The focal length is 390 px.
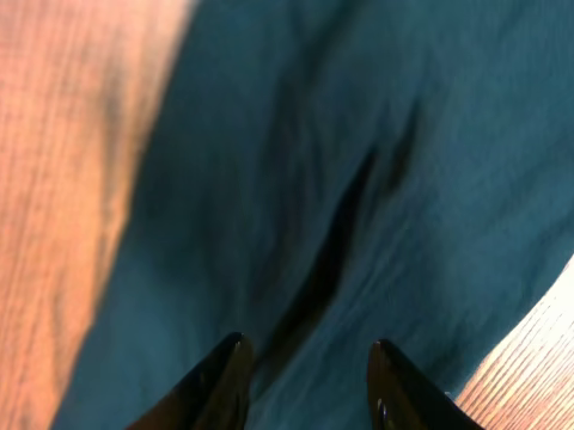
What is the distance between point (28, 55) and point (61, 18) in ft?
0.066

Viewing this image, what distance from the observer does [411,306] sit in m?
0.177

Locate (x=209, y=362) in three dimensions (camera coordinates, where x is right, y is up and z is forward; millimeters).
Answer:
(-15, -29, 76)

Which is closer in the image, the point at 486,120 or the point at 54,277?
the point at 486,120

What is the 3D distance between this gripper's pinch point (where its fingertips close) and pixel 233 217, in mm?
86

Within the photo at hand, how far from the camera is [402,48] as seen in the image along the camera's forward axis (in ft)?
0.467

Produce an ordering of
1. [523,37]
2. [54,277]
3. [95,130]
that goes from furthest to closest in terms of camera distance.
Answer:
[54,277], [95,130], [523,37]

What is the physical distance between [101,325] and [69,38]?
0.418 feet

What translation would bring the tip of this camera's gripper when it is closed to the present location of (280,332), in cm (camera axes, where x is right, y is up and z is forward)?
(-0.8, -2.3, 9.2)

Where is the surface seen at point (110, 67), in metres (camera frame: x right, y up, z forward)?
(-0.068, 0.057, 0.153)

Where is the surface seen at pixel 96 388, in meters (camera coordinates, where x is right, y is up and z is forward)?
(-0.098, -0.090, 0.206)

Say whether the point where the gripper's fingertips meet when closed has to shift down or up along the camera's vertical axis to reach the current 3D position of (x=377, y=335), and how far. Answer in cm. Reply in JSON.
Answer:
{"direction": "down", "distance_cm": 2.4}

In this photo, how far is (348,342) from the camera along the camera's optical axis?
0.186m

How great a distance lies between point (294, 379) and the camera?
195mm

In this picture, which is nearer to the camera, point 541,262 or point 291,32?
point 291,32

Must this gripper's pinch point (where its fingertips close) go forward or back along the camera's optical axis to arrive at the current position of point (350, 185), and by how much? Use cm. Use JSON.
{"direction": "forward", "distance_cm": 6.6}

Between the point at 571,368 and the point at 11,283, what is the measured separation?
0.273 metres

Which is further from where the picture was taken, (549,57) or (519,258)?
(519,258)

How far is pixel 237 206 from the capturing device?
168 mm

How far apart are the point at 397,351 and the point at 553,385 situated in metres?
0.164

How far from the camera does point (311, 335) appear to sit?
0.186 m

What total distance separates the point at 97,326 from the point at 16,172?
3.11 inches

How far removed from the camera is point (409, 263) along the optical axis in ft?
0.558

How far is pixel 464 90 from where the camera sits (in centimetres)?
14.5

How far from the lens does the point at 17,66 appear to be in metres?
0.156

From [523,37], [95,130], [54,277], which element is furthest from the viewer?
[54,277]

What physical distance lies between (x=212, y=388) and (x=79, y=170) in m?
0.135
